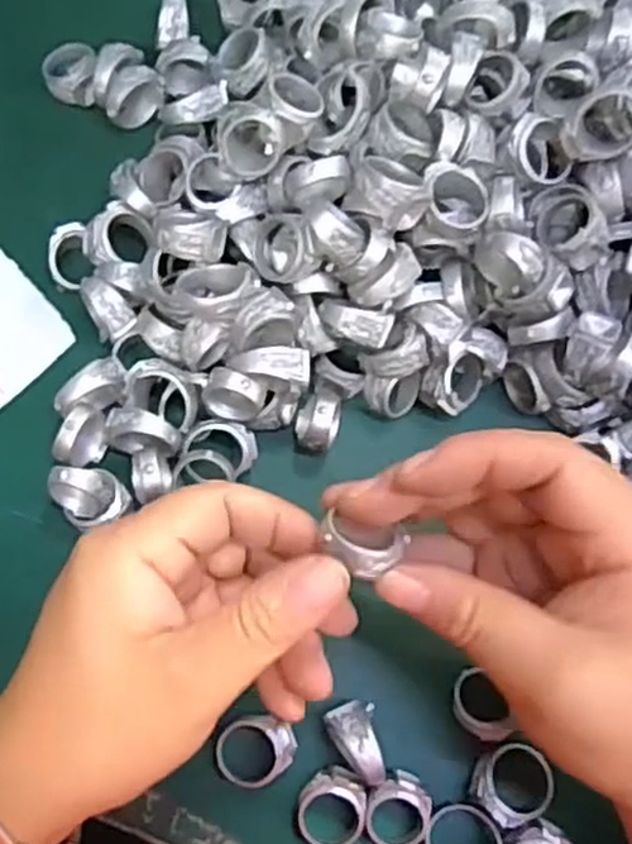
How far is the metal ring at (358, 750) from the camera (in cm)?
29.6
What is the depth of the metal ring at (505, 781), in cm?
29.8
